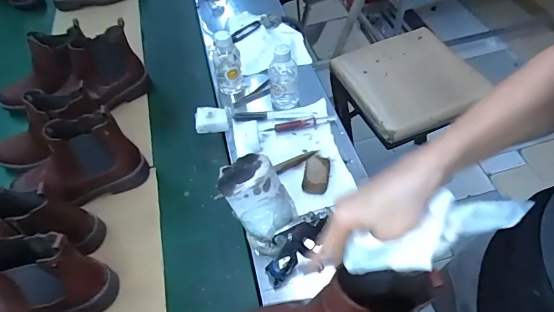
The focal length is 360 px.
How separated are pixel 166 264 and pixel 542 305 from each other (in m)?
0.509

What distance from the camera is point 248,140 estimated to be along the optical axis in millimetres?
682

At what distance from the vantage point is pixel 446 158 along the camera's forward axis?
1.056 ft

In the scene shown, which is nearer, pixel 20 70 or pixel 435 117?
pixel 435 117

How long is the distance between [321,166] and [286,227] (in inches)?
6.40

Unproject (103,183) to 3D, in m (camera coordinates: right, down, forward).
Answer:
(-0.325, 0.052, 0.675)

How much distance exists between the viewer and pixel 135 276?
584mm

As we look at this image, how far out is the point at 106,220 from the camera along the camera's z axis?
651 mm

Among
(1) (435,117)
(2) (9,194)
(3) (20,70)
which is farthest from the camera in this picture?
(3) (20,70)

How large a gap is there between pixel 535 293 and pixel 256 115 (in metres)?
0.535

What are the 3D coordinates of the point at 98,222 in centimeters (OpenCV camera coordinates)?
(-31.1, 11.6, 63.1)

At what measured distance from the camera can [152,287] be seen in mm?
572

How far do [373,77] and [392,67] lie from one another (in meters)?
0.058

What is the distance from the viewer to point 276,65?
69.3 centimetres

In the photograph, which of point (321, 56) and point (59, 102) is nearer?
point (59, 102)

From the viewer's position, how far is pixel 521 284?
13.53 inches

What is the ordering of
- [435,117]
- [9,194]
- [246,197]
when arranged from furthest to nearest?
[435,117] > [9,194] > [246,197]

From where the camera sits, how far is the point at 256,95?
2.578ft

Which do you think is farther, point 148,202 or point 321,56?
point 321,56

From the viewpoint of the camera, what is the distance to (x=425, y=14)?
2.123 m

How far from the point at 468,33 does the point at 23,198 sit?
2.287m

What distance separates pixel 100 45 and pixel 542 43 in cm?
253.5

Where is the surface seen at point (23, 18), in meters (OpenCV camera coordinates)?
(-0.873, -0.472, 1.246)
